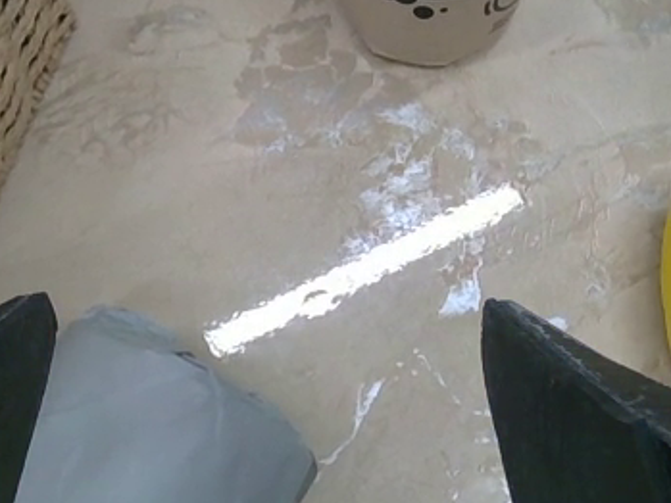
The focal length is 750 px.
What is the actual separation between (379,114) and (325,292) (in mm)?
101

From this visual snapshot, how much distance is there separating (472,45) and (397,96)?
48mm

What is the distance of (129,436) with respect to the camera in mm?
243

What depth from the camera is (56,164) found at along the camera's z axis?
0.371 metres

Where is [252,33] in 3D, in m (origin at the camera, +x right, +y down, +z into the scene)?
(-0.045, -0.119, 0.401)

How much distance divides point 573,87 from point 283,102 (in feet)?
0.526

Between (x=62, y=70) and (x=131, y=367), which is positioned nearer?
(x=131, y=367)

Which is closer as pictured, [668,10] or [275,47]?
[275,47]

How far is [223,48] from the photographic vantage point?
1.303 feet

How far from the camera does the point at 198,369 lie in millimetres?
252

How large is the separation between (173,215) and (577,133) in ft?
0.715

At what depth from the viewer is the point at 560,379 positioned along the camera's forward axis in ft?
0.353

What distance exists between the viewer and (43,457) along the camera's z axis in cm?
24.4

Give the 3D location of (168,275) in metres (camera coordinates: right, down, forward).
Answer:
(-0.081, 0.011, 0.361)

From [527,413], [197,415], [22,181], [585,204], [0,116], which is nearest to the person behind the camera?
[527,413]

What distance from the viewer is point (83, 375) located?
256 millimetres

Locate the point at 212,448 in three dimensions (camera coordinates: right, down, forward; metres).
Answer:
(-0.040, 0.063, 0.246)

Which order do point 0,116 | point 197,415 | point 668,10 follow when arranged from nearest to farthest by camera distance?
point 197,415 < point 0,116 < point 668,10

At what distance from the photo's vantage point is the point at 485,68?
1.342ft

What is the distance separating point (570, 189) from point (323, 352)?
15.5 cm

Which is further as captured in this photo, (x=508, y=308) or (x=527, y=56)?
(x=527, y=56)

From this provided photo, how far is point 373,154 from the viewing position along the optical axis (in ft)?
1.275

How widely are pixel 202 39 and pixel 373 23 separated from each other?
94mm
